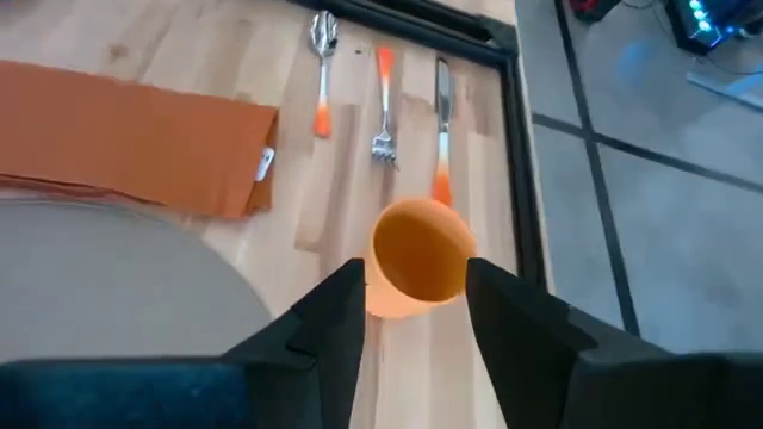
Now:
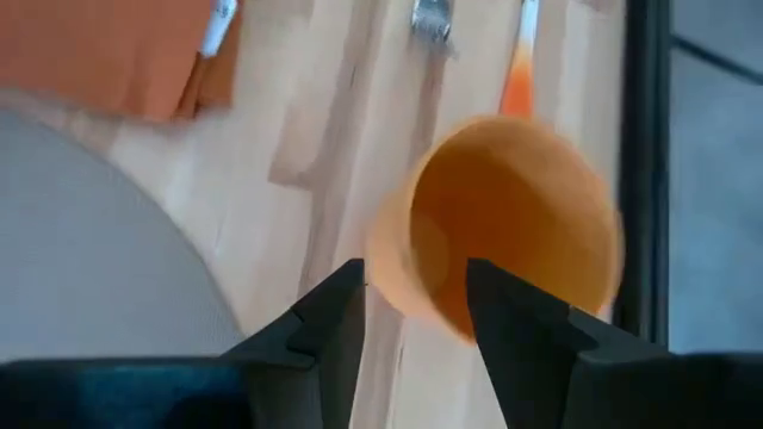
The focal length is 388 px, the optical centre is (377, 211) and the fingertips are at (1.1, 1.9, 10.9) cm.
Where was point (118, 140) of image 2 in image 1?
[208, 231]
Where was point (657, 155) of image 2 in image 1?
[534, 238]
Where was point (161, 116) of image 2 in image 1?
[236, 213]
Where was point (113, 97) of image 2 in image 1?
[209, 204]
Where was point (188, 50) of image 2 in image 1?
[249, 179]
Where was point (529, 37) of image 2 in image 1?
[445, 155]
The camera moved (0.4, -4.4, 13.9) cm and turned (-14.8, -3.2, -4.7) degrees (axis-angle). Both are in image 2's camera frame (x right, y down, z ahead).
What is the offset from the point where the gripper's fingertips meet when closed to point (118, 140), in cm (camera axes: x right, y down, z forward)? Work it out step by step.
Match in image 1: (208, 231)
Lens distortion: small
Without the rotation = (208, 231) rotated by (14.8, 3.2, 4.7) degrees = (233, 117)
Shift in x = 233 - 118 = 115 px
Pixels from centre = 233 - 377 = -144 px
Depth = (focal length × move right - pixels from centre × move ahead) / shift = (388 × 0.4 - (-144) × 13.9) / 115 = (155.2 - (-2001.6)) / 115 = 2156.8 / 115 = 18.8 cm
Right of the camera ≈ -12.7 cm
Down from the camera ≈ -3.5 cm
From the fingertips = (right, down, depth) - fingertips = (-12.7, -3.5, 18.8) - (1.1, 1.9, 10.9) = (-13.8, -5.4, 7.9) cm
Between the fingers? no
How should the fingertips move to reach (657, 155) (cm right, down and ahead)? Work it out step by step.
Match in image 1: (534, 238)
Lens distortion: small
Without the rotation = (534, 238) rotated by (14.8, 3.2, 4.7) degrees = (563, 151)
Shift in x = 563 - 657 = -94 px
Pixels from centre = 563 - 377 = 186 px
Depth = (focal length × move right - pixels from centre × move ahead) / shift = (388 × 0.4 - 186 × 13.9) / (-94) = (155.2 - 2585.4) / (-94) = -2430.2 / (-94) = 25.9 cm
Right of the camera ≈ 18.9 cm
Down from the camera ≈ -3.8 cm
From the fingertips = (right, down, depth) - fingertips = (18.9, -3.8, 25.9) - (1.1, 1.9, 10.9) = (17.8, -5.7, 15.0) cm
Between the fingers? no
